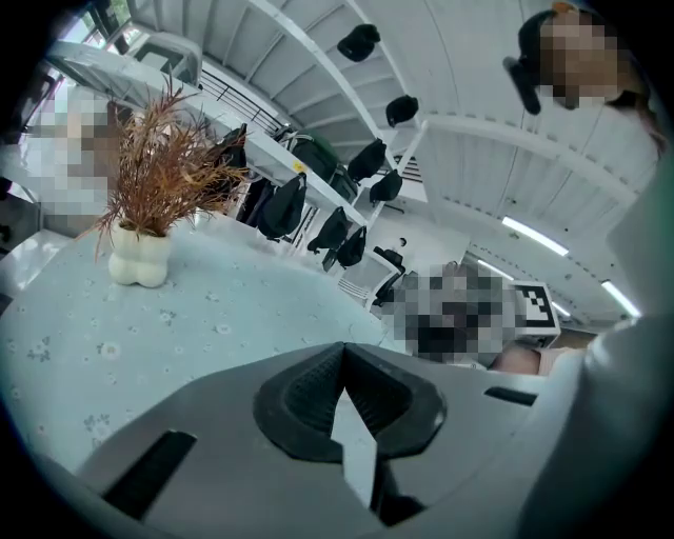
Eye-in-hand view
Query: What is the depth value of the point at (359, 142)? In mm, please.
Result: 836
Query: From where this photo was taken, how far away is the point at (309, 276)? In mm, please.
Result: 664
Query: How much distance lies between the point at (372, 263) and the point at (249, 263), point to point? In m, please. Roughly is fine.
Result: 0.89
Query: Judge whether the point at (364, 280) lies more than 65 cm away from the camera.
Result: Yep.
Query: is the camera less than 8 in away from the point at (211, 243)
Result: Nope.
